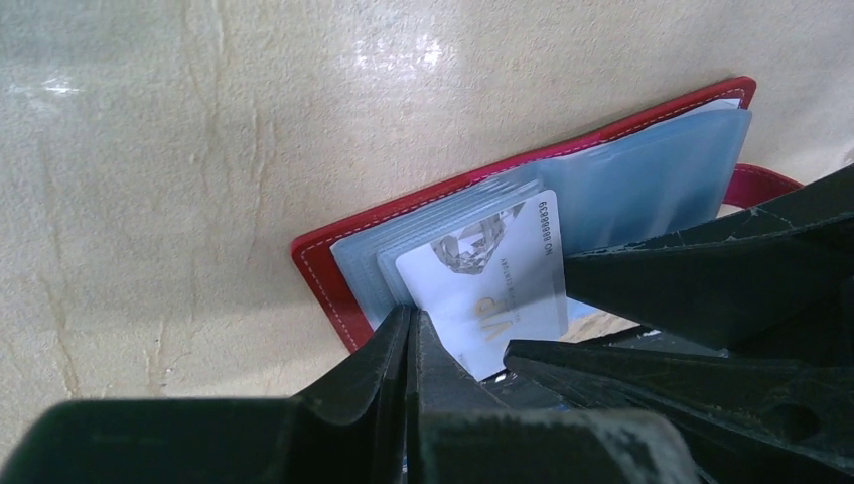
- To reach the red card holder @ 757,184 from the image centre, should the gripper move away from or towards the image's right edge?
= towards
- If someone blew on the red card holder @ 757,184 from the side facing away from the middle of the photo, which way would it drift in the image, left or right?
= left
